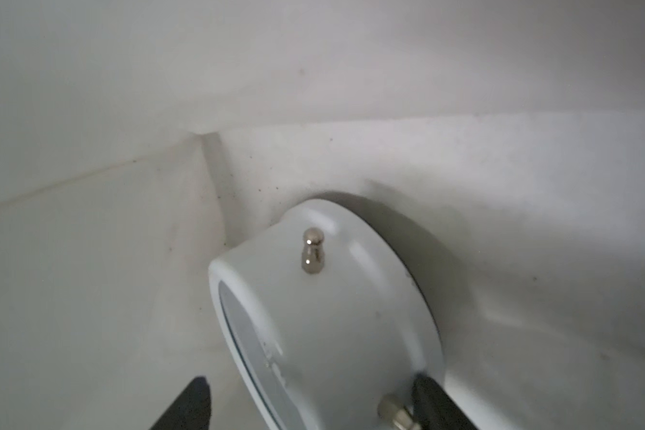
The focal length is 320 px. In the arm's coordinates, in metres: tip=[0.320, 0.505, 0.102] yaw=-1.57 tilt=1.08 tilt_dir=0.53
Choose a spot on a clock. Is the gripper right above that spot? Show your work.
Clock: pixel (335, 317)
Spot straight below the gripper: (322, 391)
Error right in the picture ≈ 0.008 m
Error up in the picture ≈ 0.019 m
Picture right, in the arm's axes = (cos(yaw), sin(yaw)) = (cos(-1.57), sin(-1.57)) = (0.001, -1.000)
Picture up, in the arm's axes = (-sin(yaw), cos(yaw)) = (1.000, 0.001)
Move = error right × picture right + error up × picture up = 0.008 × (0.001, -1.000) + 0.019 × (1.000, 0.001) = (0.019, -0.008) m
Target = tip + move = (0.320, 0.505) + (0.019, -0.008) = (0.339, 0.497) m
Distance to move = √(0.019² + (-0.008)²) = 0.021 m
Lined up (within 0.02 m)? 0.021 ≥ 0.02, so no
